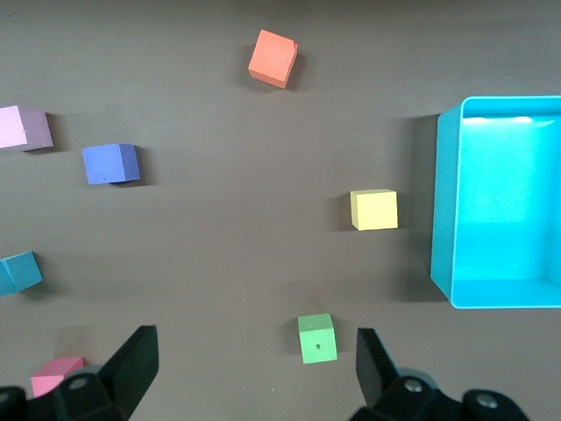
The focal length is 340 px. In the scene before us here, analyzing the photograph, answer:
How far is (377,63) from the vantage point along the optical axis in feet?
1.860

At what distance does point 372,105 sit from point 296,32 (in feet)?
0.581

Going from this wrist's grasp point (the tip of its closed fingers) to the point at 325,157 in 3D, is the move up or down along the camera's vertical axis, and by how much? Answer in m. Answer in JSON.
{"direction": "up", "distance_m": 0.155}

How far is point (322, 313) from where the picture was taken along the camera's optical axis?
2.086 feet

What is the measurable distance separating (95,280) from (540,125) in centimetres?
84.1

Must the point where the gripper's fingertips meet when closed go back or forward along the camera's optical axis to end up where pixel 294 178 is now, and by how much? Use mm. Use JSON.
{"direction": "forward", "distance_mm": 435}

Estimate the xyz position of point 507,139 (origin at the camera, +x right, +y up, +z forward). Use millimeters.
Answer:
(387, 125, 578)

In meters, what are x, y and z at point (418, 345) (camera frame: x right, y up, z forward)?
(0.258, -0.254, 0.641)

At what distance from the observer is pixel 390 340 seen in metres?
0.641

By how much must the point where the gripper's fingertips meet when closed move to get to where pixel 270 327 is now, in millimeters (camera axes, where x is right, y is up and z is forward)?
(-12, -159, 478)

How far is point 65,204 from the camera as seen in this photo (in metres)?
0.614

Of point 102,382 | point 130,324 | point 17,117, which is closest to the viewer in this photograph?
point 102,382

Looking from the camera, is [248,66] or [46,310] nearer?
[248,66]

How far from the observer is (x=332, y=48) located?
0.565 meters

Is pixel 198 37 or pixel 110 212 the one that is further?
pixel 110 212

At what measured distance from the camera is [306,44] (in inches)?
22.22

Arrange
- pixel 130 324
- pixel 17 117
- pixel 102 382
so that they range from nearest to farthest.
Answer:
pixel 102 382
pixel 17 117
pixel 130 324

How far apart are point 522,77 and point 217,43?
518mm

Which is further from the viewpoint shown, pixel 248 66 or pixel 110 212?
pixel 110 212

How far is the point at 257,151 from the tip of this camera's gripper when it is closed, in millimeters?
461

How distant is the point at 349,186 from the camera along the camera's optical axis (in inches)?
23.58

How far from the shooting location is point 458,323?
634 millimetres

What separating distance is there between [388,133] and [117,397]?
56.3 cm

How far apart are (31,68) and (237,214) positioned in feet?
1.424

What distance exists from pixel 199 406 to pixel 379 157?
592mm

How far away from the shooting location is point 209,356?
65.3 centimetres

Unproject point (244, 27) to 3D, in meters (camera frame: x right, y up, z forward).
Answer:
(-0.063, 0.307, 0.562)
